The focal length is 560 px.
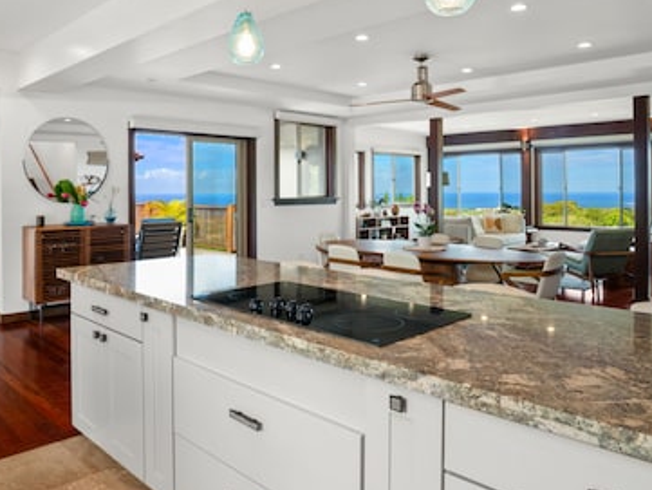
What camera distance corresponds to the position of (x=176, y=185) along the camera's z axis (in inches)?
281

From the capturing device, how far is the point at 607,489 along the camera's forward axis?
1077 millimetres

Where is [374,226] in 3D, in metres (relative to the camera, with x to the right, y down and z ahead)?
(0.91, -0.37, 10.79)

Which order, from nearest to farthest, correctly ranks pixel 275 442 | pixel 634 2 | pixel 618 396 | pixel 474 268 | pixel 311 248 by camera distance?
pixel 618 396
pixel 275 442
pixel 634 2
pixel 474 268
pixel 311 248

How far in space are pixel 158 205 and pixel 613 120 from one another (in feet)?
27.1

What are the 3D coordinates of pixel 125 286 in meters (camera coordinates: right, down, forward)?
(-0.84, 0.17, 2.31)

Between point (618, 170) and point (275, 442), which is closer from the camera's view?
point (275, 442)

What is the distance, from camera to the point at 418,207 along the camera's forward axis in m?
7.60

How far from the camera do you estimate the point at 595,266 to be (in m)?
6.72

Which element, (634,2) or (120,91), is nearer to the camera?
(634,2)

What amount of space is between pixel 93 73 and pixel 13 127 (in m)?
1.37

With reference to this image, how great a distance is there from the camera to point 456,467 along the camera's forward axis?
1278mm

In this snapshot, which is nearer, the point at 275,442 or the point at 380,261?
the point at 275,442

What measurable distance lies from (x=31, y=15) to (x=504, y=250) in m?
4.55

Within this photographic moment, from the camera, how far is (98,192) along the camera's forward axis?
5870mm

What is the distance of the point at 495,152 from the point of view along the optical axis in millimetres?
12602

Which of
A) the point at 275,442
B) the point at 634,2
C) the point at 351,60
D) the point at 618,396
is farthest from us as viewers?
the point at 351,60

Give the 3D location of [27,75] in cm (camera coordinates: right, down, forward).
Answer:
(-270, -154, 484)

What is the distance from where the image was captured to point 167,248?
6.37m

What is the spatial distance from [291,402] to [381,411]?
1.10ft

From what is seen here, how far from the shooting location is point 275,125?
753 cm

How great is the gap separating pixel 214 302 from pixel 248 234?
17.8 ft

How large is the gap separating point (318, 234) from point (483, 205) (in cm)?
599
